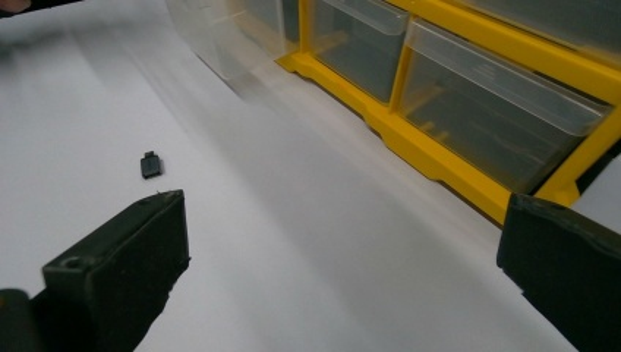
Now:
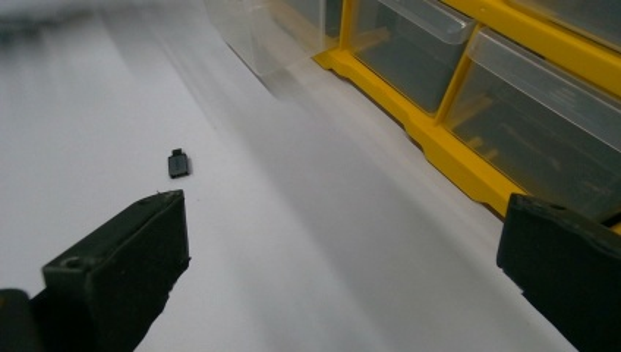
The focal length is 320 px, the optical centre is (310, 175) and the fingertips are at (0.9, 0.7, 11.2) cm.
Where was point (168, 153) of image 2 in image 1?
[140, 156]
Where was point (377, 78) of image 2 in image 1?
[336, 75]
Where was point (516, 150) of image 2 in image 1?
[461, 128]
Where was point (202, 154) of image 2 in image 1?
[174, 156]
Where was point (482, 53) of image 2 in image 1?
[418, 41]
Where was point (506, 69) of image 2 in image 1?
[438, 53]
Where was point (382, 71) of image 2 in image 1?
[341, 68]
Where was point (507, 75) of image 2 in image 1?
[440, 58]
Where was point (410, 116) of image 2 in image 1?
[367, 107]
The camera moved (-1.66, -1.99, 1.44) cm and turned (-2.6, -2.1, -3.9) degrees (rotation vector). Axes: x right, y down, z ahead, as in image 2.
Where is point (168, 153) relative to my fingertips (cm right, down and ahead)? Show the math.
In image 1: (140, 156)
Lens distortion: small
With the camera's turn undone = (140, 156) rotated by (2.6, 2.1, 3.9) degrees = (156, 131)
Disparity in y = 131 − 153 = -22 px
Pixels from centre = 131 − 175 = -44 px
Depth = (focal length × move down − pixels from centre × move ahead) ÷ disparity = (320 × (-1.99) − (-44) × 1.44) ÷ (-22) = (-636.8 − (-63.36)) ÷ (-22) = -573.44 ÷ (-22) = 26.1 cm
Right of the camera = (x − centre x) × depth ÷ focal length = (168 − 310) × 26.1 ÷ 320 = -11.6 cm
Down from the camera = (y − centre y) × depth ÷ focal length = (153 − 175) × 26.1 ÷ 320 = -1.8 cm
From the fingertips = (right, down, depth) − fingertips = (-11.6, -1.8, 26.1) − (0.9, 0.7, 11.2) = (-12.5, -2.5, 14.9) cm
If I closed now, would that point be between the fingertips? no
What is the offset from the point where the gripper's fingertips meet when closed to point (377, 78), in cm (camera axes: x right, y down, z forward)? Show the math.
In image 1: (336, 75)
Lens distortion: small
With the camera's turn undone = (336, 75) rotated by (2.6, 2.1, 3.9) degrees = (356, 61)
Disparity in x = 356 − 377 = -21 px
Pixels from centre = 356 − 310 = 46 px
Depth = (focal length × move right − pixels from centre × move ahead) ÷ disparity = (320 × (-1.66) − 46 × 1.44) ÷ (-21) = (-531.2 − 66.24) ÷ (-21) = -597.44 ÷ (-21) = 28.4 cm
Right of the camera = (x − centre x) × depth ÷ focal length = (377 − 310) × 28.4 ÷ 320 = 5.9 cm
Down from the camera = (y − centre y) × depth ÷ focal length = (78 − 175) × 28.4 ÷ 320 = -8.6 cm
From the fingertips = (right, down, depth) − fingertips = (5.9, -8.6, 28.4) − (0.9, 0.7, 11.2) = (5.0, -9.3, 17.2) cm
If I closed now, would that point be between the fingertips? no
